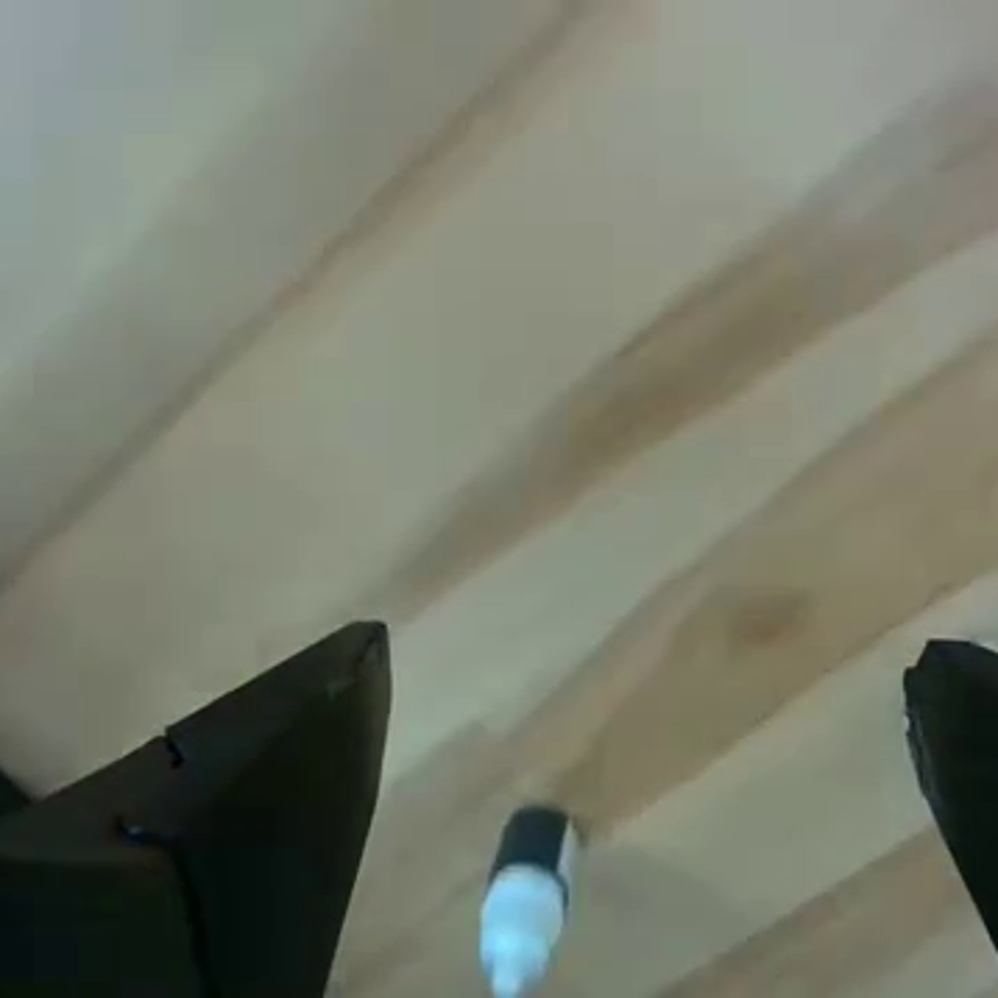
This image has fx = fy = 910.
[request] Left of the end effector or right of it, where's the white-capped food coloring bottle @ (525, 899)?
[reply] left
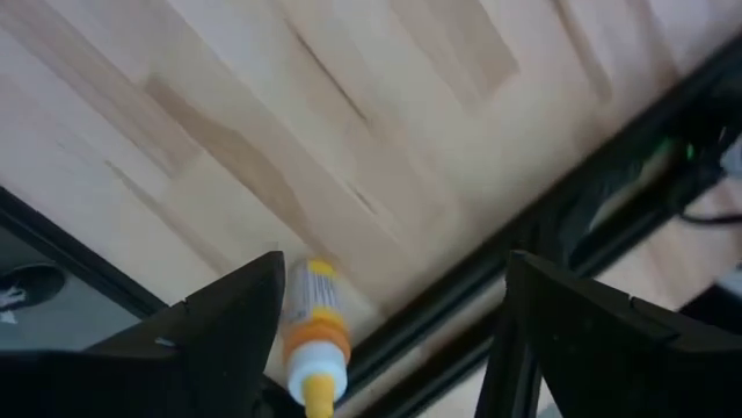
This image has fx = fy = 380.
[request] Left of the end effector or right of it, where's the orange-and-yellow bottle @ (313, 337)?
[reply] left
